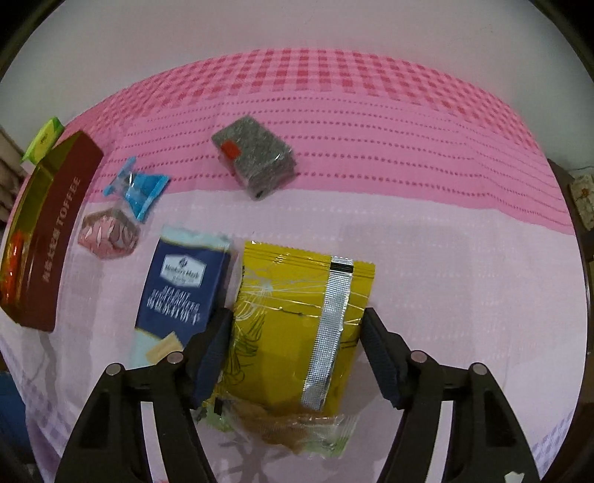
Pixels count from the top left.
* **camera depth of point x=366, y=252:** 13.5 centimeters
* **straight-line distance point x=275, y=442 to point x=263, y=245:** 10.9 centimeters
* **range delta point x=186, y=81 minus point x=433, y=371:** 17.2 centimeters
